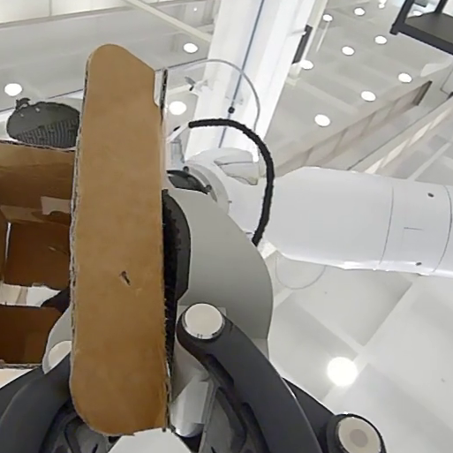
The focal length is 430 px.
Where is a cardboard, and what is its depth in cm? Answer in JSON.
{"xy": [119, 365], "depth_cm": 8.1}
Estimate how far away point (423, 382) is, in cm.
361.9
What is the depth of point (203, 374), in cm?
8.6
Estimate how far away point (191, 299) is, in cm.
9.6
